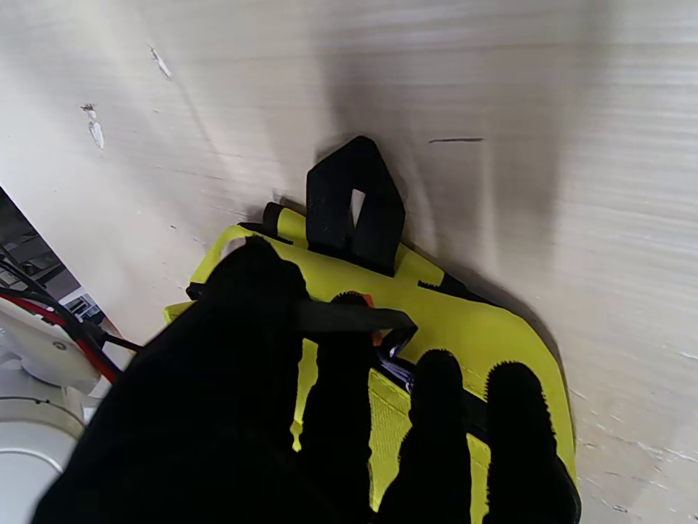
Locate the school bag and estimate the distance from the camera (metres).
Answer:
[456,321], 0.186 metres

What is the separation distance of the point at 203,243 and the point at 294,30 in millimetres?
251

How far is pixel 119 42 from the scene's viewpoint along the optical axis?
0.252 meters

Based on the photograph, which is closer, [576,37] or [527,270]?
[576,37]

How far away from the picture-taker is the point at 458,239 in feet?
0.658

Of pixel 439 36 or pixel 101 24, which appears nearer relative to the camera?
pixel 439 36

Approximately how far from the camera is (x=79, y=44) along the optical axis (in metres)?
0.278

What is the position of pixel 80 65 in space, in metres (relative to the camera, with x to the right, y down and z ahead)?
(-0.204, -0.149, 0.296)

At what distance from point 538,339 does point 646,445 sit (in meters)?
0.099

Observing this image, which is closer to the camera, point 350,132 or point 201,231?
point 350,132

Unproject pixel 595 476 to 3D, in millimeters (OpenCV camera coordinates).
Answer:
(162, 141, 261)

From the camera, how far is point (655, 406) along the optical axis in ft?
0.652

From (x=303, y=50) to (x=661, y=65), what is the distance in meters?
0.133

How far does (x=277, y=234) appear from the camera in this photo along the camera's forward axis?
0.262 meters

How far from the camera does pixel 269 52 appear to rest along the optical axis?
0.191 metres

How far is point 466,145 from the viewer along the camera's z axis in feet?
0.547

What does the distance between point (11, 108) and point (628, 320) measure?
2.024 ft

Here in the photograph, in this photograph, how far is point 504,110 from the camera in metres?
0.149
